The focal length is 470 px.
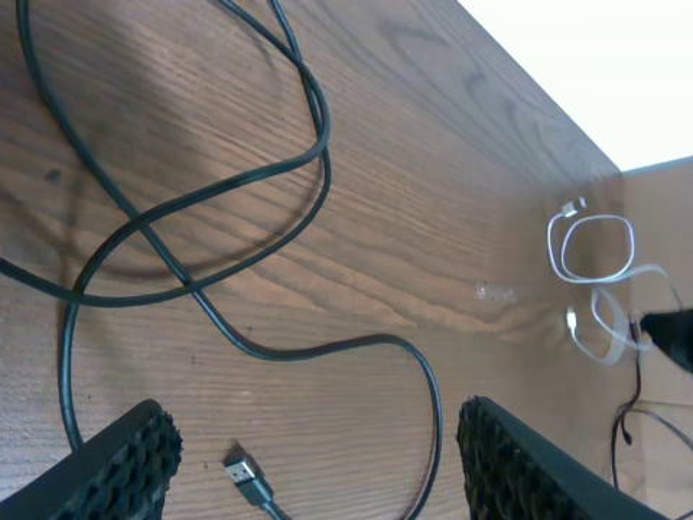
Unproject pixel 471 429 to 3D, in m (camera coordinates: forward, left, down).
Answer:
(0.088, -0.023, 0.032)

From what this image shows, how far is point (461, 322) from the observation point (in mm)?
432

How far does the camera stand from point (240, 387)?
0.840 ft

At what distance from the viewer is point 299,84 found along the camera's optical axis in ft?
1.041

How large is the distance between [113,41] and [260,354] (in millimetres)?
181

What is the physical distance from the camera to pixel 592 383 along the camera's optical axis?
0.665 m

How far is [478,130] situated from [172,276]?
1.247 feet

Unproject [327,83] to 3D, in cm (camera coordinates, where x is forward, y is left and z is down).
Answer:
(33.7, 1.5, -12.7)

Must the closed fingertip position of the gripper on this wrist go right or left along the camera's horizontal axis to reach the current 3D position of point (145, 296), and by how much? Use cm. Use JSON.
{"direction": "left", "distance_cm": 9.1}

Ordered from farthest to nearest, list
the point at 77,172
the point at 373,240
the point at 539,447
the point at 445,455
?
the point at 445,455 > the point at 373,240 > the point at 77,172 > the point at 539,447

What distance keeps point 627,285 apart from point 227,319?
813 millimetres

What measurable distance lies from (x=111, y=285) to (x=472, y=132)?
395 mm

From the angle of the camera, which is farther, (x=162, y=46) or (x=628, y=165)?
(x=628, y=165)

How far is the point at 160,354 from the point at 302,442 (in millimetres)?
108

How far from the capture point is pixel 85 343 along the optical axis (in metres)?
0.200

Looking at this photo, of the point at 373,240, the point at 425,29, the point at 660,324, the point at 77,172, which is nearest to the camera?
the point at 77,172

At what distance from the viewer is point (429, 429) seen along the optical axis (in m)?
0.379

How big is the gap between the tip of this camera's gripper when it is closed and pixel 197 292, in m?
0.165

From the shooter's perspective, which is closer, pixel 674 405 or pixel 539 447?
pixel 539 447

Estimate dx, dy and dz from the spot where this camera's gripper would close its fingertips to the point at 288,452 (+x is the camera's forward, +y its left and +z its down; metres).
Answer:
(0.180, 0.028, 0.080)

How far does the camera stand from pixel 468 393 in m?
0.429

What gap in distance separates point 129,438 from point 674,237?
3.175ft

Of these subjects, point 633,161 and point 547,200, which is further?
point 633,161

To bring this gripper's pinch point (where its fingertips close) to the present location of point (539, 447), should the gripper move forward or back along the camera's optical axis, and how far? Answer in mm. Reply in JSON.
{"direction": "back", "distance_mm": 21}

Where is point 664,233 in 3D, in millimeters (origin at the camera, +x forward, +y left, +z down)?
(845, -551, -46)

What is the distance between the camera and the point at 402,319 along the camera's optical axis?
37.0cm

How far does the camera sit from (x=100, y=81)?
0.715 ft
